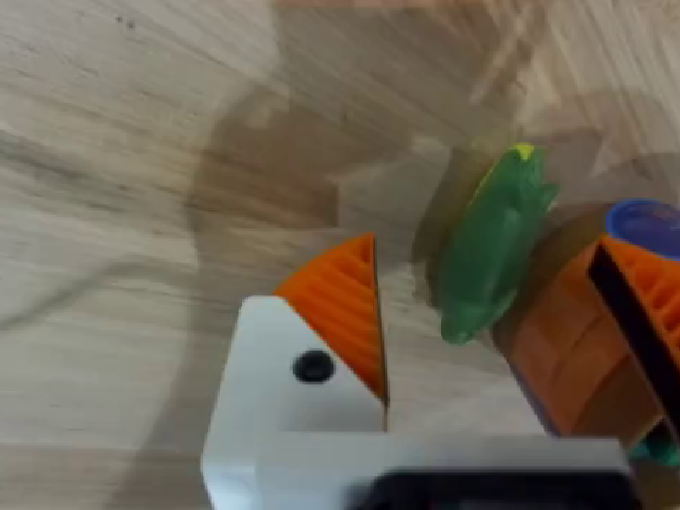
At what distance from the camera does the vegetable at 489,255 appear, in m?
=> 0.212
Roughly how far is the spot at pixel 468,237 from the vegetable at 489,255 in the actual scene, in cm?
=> 1.3
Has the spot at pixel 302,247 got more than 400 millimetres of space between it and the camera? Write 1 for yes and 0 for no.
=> 0
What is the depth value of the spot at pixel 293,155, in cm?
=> 18.6
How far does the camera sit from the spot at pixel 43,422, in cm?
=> 22.5
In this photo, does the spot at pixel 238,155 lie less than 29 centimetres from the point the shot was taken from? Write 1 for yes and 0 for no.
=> 1
